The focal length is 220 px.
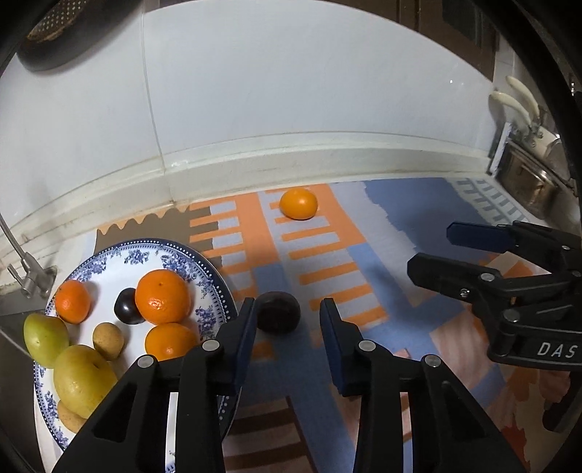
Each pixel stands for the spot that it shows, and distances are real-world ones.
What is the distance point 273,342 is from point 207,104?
0.24 metres

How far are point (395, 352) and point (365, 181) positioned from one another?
0.22m

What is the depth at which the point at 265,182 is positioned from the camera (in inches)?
10.67

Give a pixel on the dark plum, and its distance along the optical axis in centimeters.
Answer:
[278,310], 13.1 centimeters

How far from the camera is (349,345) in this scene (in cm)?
7.8

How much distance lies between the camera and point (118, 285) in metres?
0.16

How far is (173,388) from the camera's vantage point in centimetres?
6.1

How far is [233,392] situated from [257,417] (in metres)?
0.07

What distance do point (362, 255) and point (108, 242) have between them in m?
0.27

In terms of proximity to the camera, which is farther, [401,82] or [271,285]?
[401,82]

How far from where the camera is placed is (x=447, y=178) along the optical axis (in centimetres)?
31.9

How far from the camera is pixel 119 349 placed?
112mm

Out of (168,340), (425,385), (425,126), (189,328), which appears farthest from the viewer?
(425,126)

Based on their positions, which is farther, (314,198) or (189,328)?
(314,198)

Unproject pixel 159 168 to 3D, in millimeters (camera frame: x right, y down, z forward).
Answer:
(-154, -95, 225)

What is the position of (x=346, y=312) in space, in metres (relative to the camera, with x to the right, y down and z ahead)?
(0.042, 0.047, 0.153)

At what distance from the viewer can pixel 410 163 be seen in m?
0.32

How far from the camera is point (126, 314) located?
0.12 metres
